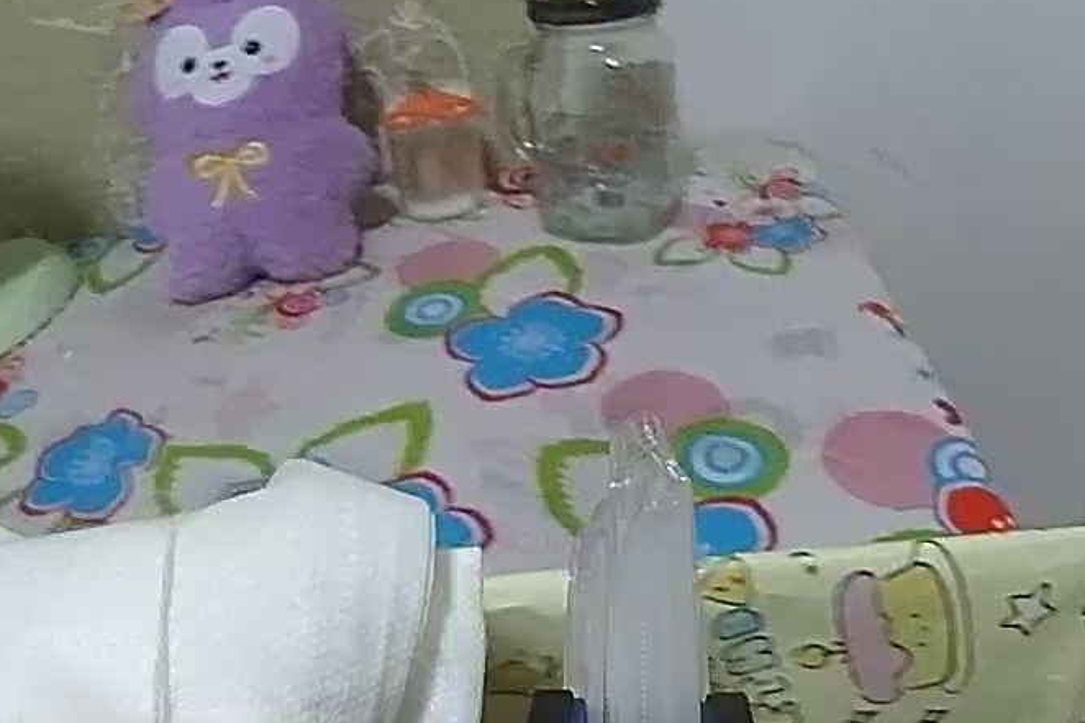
### Suppose I mirror this picture across its horizontal axis. Would the purple plush toy then appear on the right or left? Answer in JSON.
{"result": "left"}

### If this photo were printed on thin paper and viewed from the printed side, on which side would the purple plush toy be: left or right? Answer in JSON.
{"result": "left"}

